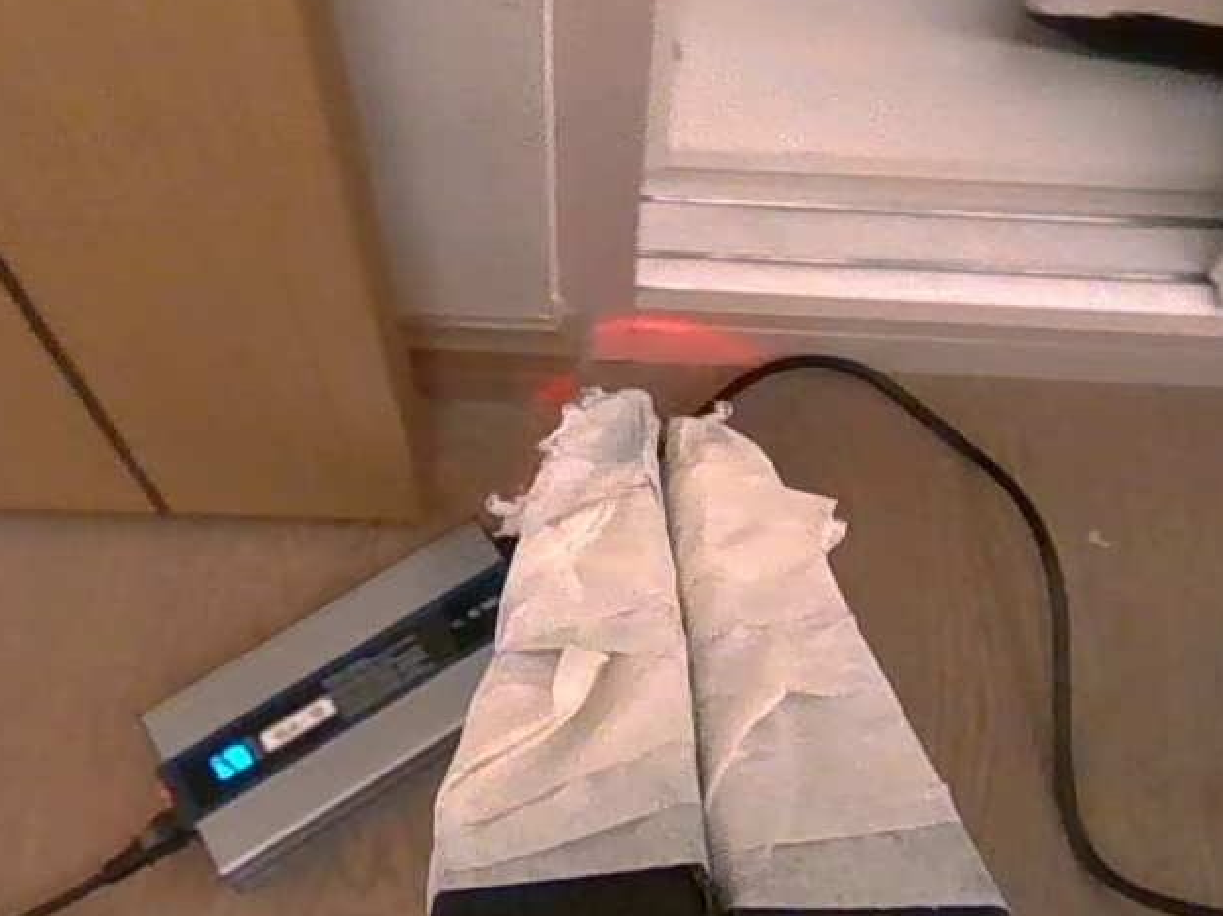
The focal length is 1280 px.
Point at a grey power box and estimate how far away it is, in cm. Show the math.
Pixel: (335, 706)
Edges: (304, 617), (398, 774)
Apparent span = sqrt((398 - 304)**2 + (774 - 617)**2) = 183 px
True span ~ 10.3 cm
Distance = focal length * true span / apparent span = 1280 * 10.3 / 183 = 72.0 cm
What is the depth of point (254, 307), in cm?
58.1
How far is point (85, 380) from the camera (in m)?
0.638
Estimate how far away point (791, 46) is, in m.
0.856
